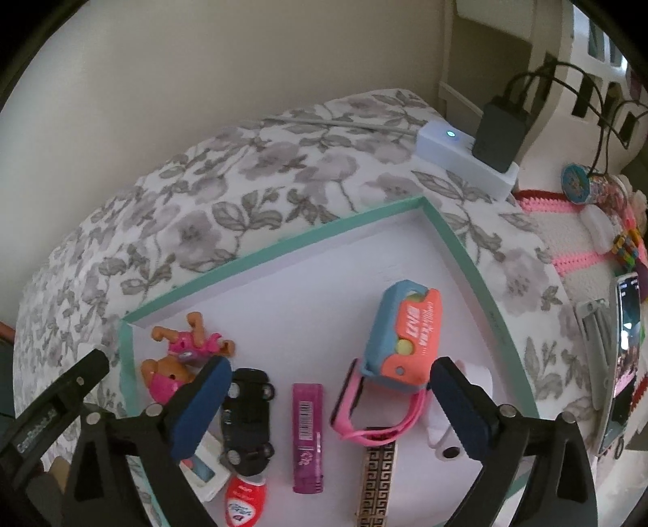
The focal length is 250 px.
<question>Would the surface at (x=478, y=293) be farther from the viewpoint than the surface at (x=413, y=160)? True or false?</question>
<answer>false</answer>
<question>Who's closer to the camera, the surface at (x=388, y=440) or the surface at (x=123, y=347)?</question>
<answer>the surface at (x=388, y=440)</answer>
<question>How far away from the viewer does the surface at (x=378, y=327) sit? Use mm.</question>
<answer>141mm</answer>
